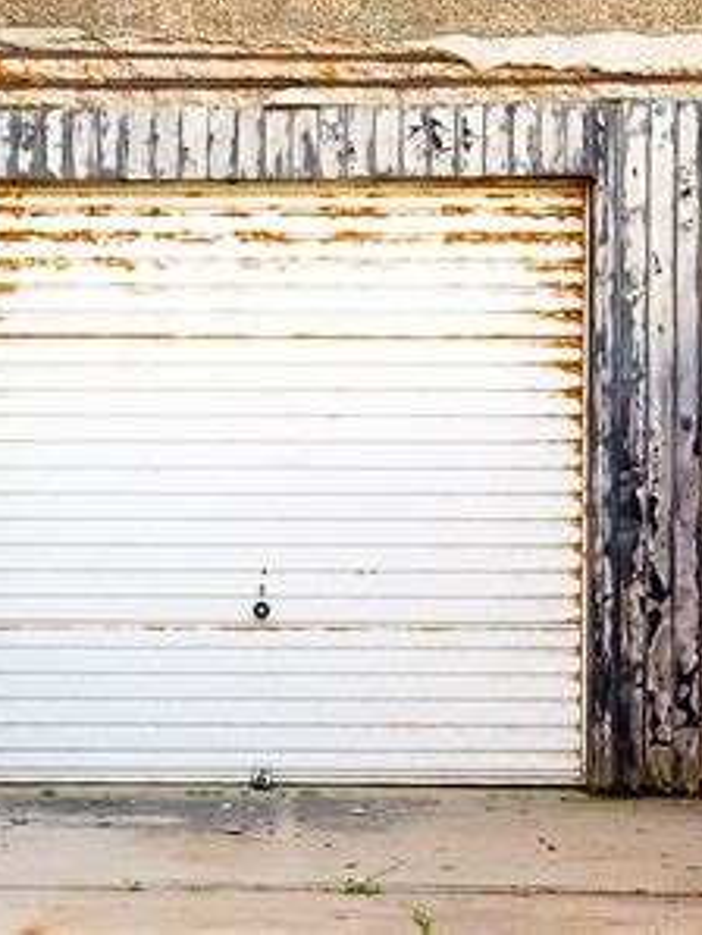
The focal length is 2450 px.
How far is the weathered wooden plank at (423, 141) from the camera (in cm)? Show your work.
Endpoints: (421, 109), (432, 180)
Actual size ≈ 27.2 cm
Size in pixels = √((432 − 421)² + (180 − 109)²) = 72 px
Depth = focal length × actual size / size in pixels = 2450 × 27.2 / 72 = 925.6 cm
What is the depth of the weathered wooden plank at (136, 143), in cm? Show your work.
Endpoints: (142, 106), (136, 181)
Actual size ≈ 28.6 cm
Size in pixels = √((142 − 136)² + (181 − 106)²) = 75 px
Depth = focal length × actual size / size in pixels = 2450 × 28.6 / 75 = 934.3 cm
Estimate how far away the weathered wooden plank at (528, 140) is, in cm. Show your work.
Endpoints: (528, 104), (525, 175)
Actual size ≈ 27.0 cm
Size in pixels = √((528 − 525)² + (175 − 104)²) = 71 px
Depth = focal length × actual size / size in pixels = 2450 × 27.0 / 71 = 931.7 cm
